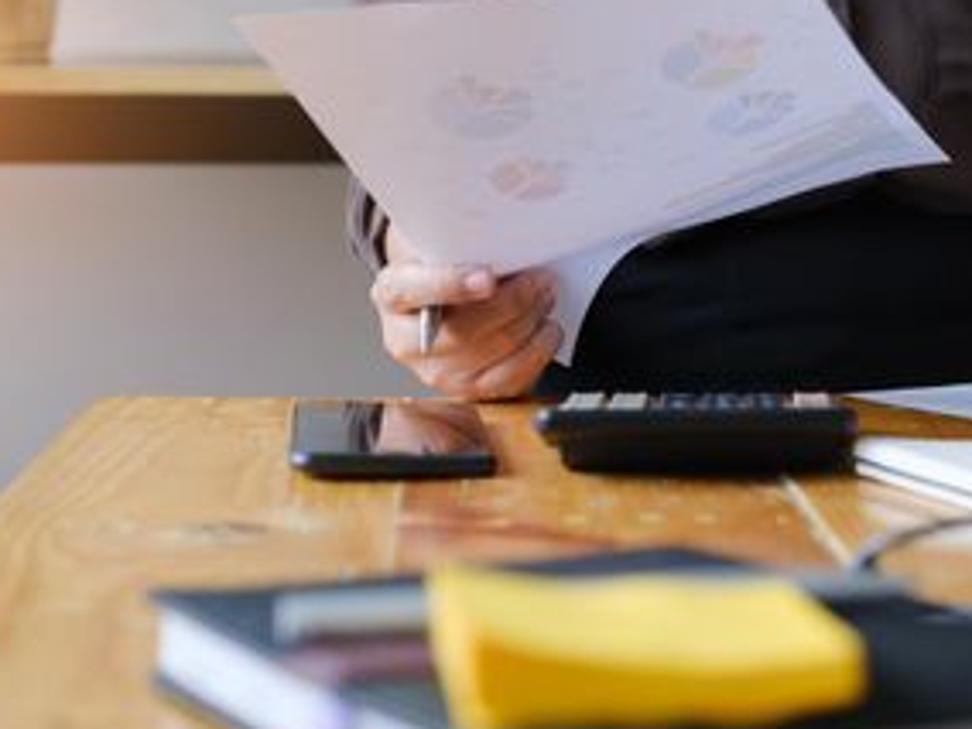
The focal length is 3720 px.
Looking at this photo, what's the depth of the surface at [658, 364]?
1.65 m

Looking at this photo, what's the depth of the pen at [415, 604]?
0.85 m

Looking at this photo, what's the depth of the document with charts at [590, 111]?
1.37 m

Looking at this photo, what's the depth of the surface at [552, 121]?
1.37 m

